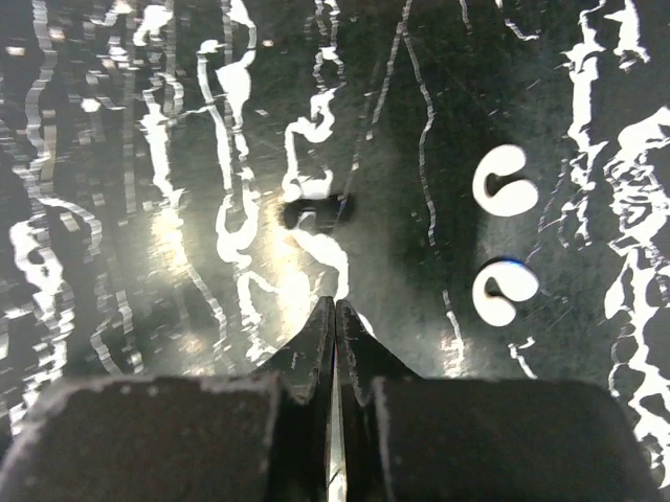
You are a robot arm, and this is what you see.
Estimate depth: the spot at pixel column 246, row 47. 18.2 cm
Which is nearer to us in this shot, the spot at pixel column 550, row 314 or the spot at pixel column 180, row 220? the spot at pixel column 550, row 314
Along the viewing direction, how far away is the spot at pixel column 426, row 208? 18.1 cm
How far from the camera would you say the spot at pixel column 557, row 231 is? 17.2 cm
Find the real distance, not the image one, between the spot at pixel column 426, row 208 and the spot at pixel column 557, row 231. 5.5 cm
Would the spot at pixel column 372, row 129 be more than 40 cm from the camera in this shot? Reply YES or NO. NO
Guess how far the spot at pixel column 573, row 137 is from the lens. 16.2 cm
